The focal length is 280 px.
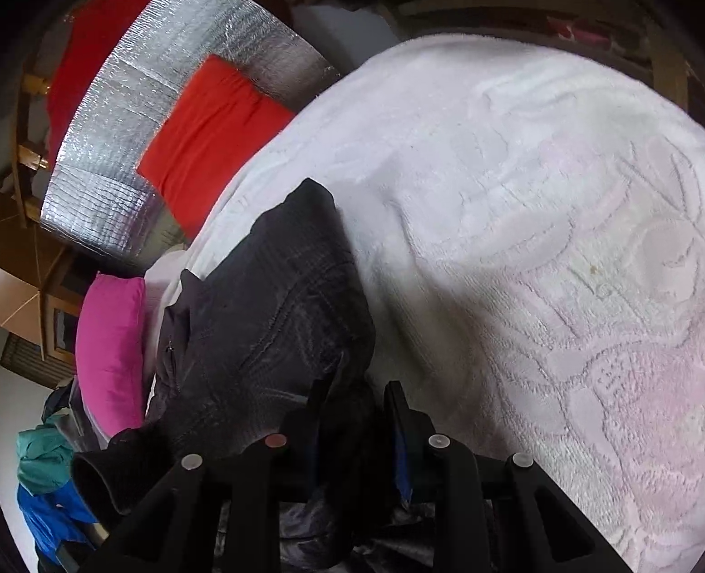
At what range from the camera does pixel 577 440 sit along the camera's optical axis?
0.219ft

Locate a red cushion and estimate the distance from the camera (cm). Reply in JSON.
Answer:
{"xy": [213, 136], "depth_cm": 53.3}

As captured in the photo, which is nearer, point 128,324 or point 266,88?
point 128,324

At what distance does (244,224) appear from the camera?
1.109 ft

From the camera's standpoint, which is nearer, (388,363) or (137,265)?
(388,363)

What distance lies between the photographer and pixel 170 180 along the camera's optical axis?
1.956ft

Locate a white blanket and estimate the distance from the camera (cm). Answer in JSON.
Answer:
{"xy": [553, 222], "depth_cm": 10.7}

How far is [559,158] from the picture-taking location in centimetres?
11.3

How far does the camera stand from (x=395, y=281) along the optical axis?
6.04 inches

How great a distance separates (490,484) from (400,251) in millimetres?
128

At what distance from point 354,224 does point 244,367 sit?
122mm

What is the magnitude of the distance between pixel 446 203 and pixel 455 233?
0.074 feet

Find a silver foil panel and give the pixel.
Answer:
[135, 145]

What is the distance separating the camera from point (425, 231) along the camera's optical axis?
15.4 centimetres

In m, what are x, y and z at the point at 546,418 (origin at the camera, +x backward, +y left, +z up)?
(-0.080, -0.076, -0.049)

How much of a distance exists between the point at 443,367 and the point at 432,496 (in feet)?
0.218

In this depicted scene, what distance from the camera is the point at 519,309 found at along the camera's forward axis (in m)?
0.105

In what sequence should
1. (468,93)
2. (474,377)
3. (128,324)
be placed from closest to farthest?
1. (474,377)
2. (468,93)
3. (128,324)

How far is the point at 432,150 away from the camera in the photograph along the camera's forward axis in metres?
0.177

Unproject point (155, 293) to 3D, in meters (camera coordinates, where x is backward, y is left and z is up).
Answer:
(-0.476, 0.411, -0.004)

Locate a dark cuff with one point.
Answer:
(113, 472)
